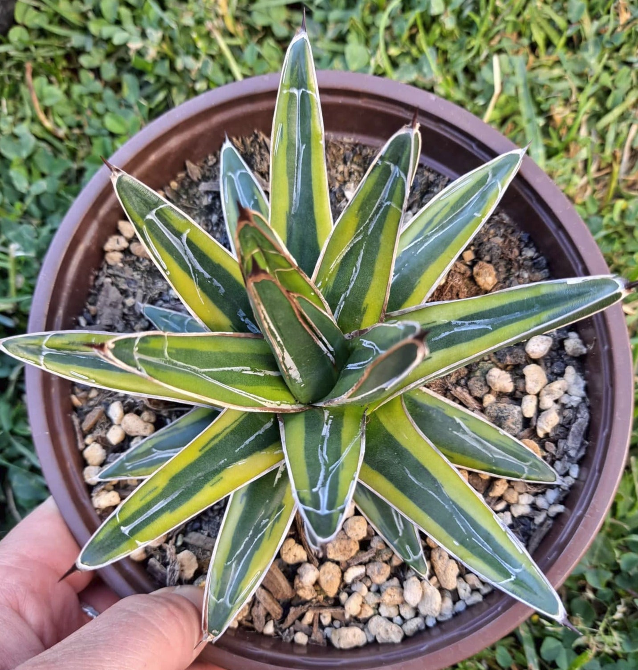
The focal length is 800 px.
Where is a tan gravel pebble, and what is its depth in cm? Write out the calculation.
Pixel: (444, 568)
Edge pixels: (436, 548), (453, 587)
Apparent span = √((453 − 436)² + (587 − 548)²) = 43 px
Physical span ≈ 1.2 cm
Depth = focal length × physical span / apparent span = 800 × 1.2 / 43 = 22.3 cm
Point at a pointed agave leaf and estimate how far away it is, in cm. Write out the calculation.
Pixel: (300, 159)
Edge pixels: (296, 35), (308, 274)
Apparent span = √((308 − 296)² + (274 − 35)²) = 239 px
Physical span ≈ 5.7 cm
Depth = focal length × physical span / apparent span = 800 × 5.7 / 239 = 19.1 cm
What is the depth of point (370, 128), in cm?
24.1
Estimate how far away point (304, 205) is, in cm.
19.1
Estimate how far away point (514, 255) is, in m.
0.23
